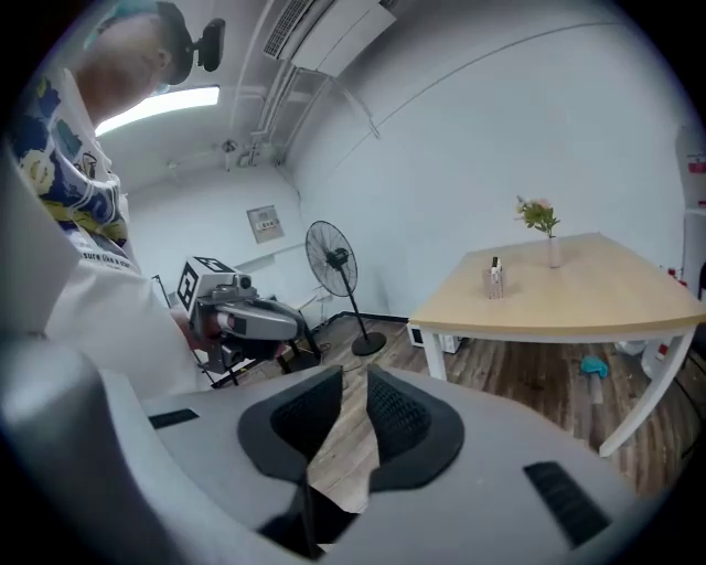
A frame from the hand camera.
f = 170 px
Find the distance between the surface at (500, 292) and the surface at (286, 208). About 289 centimetres.
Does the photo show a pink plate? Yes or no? No.
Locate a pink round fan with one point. This photo doesn't show any pink round fan.
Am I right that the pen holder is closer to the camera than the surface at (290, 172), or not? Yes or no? Yes.
